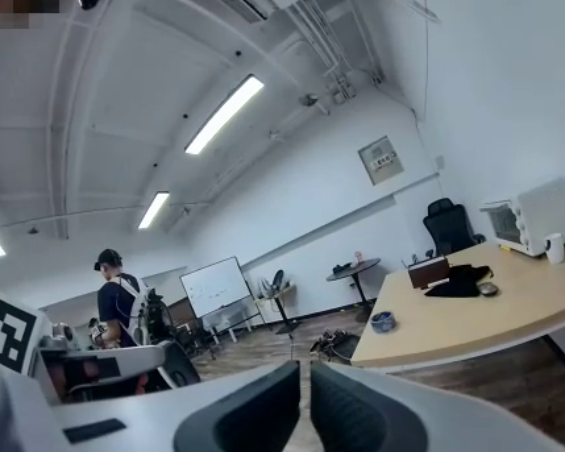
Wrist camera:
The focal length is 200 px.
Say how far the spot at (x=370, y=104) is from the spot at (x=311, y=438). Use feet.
They're about 12.2 ft apart.
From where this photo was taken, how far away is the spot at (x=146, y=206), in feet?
Estimated at 12.4 ft.
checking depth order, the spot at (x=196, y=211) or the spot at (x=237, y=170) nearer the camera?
The spot at (x=237, y=170) is the nearer one.
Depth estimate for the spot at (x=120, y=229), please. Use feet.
13.2 ft.
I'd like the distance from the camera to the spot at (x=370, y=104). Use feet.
About 8.3 ft from the camera.
